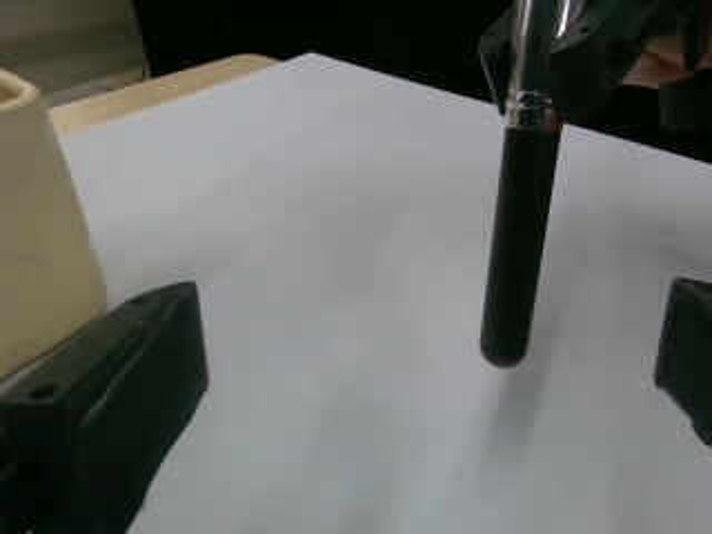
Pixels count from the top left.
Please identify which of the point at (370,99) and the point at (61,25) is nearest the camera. point at (370,99)
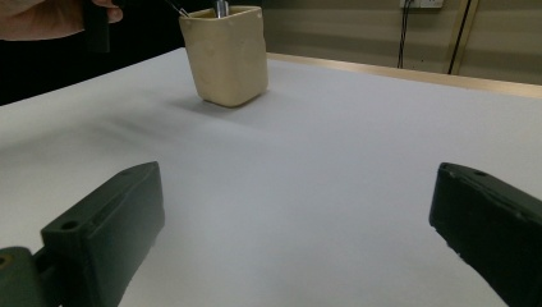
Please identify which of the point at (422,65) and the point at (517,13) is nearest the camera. point at (517,13)
